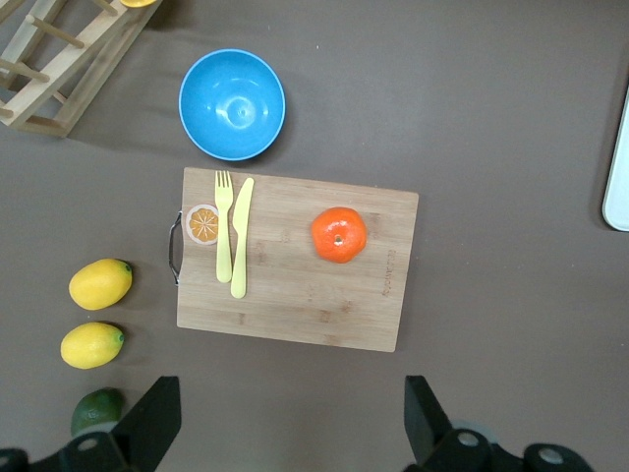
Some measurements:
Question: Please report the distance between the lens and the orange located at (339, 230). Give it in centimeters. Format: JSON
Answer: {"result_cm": 47.9}

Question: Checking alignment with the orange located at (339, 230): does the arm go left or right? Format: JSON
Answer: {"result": "right"}

